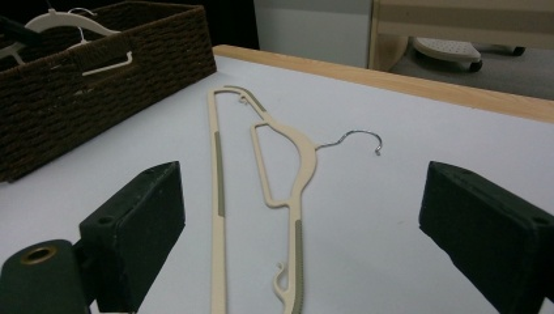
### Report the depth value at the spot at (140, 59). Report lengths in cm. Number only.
44.0

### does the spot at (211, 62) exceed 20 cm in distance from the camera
yes

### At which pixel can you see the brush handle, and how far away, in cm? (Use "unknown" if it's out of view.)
unknown

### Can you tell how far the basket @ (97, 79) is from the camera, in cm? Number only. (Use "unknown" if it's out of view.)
40.1

